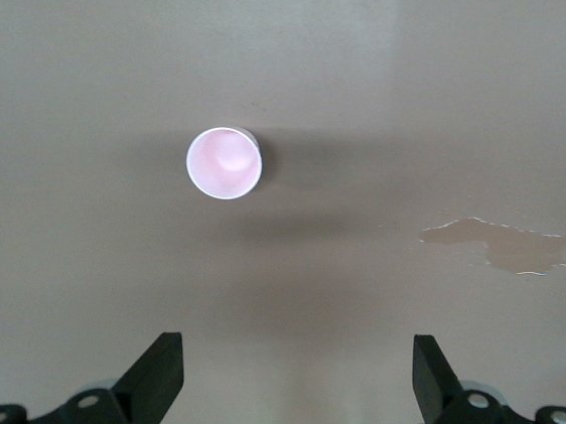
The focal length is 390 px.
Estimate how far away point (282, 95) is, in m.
0.470
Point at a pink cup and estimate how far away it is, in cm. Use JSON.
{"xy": [224, 155], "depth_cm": 47.5}
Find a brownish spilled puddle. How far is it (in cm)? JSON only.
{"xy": [517, 251], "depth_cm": 55.8}
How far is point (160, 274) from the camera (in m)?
0.527
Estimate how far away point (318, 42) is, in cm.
45.4
